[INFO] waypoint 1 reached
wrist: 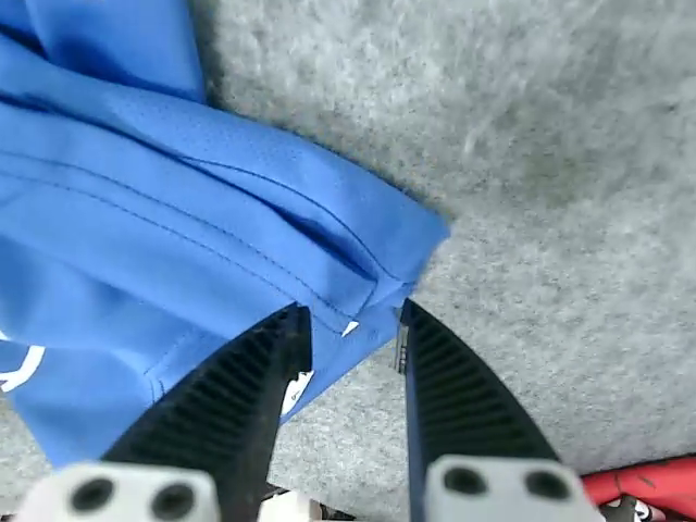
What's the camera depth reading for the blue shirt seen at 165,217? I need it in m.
0.139
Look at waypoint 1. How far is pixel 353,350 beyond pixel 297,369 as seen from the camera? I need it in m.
0.053
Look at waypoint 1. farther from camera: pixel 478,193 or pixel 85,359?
pixel 85,359
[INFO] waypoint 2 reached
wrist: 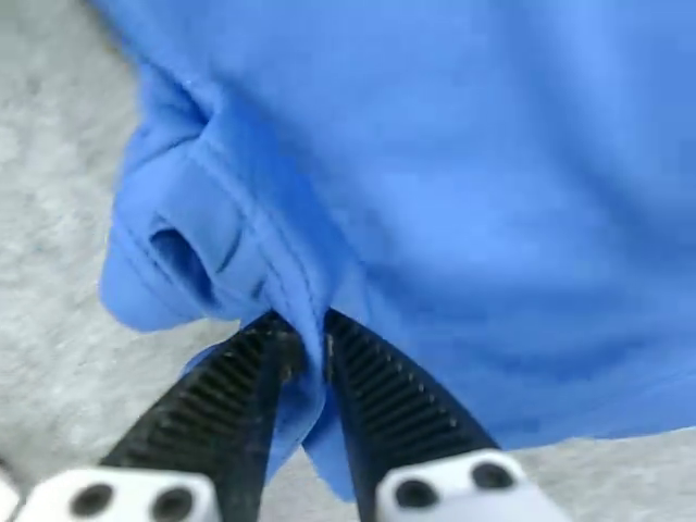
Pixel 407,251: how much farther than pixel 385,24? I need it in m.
0.027
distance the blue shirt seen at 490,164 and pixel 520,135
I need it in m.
0.011
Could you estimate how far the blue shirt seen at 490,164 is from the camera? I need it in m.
0.147
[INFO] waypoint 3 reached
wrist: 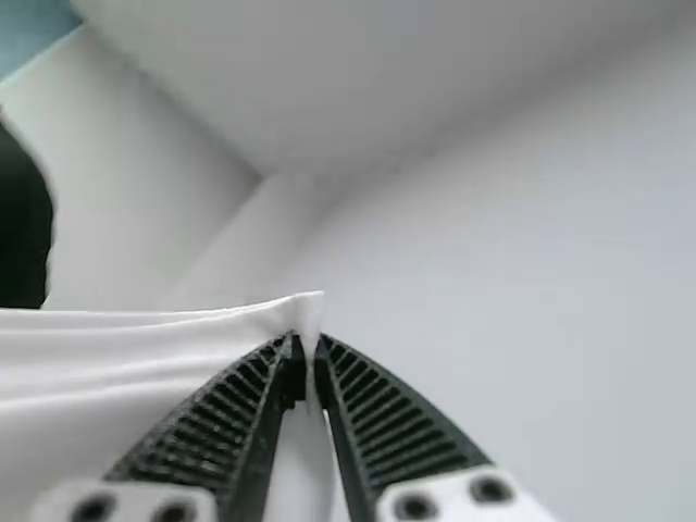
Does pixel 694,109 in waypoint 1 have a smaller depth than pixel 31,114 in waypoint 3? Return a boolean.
true
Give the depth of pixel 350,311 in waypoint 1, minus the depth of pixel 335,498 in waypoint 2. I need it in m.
-0.061
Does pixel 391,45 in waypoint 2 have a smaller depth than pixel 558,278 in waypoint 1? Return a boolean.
true
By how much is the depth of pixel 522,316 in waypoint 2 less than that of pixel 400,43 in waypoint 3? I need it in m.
0.485
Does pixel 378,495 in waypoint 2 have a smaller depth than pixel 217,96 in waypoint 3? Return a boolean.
true
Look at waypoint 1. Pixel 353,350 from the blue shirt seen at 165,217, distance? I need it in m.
0.079
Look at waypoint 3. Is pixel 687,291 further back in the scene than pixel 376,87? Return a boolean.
false
